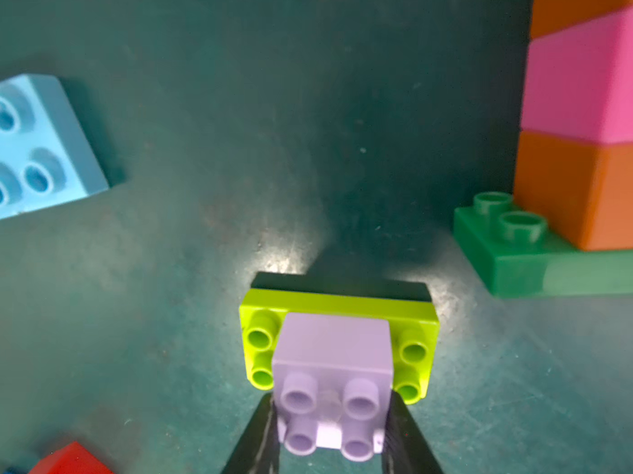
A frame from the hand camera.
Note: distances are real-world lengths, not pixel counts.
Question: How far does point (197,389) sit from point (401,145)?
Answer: 121 millimetres.

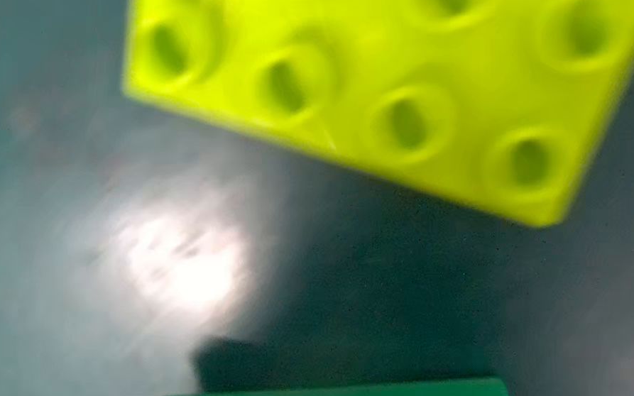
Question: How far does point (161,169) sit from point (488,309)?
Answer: 62 millimetres.

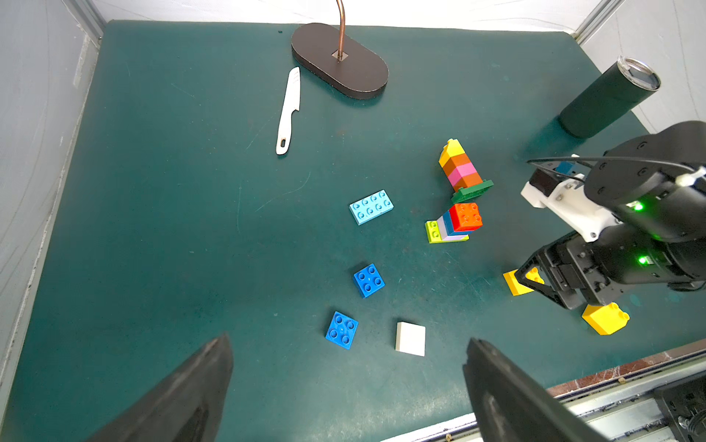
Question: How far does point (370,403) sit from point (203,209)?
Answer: 322 millimetres.

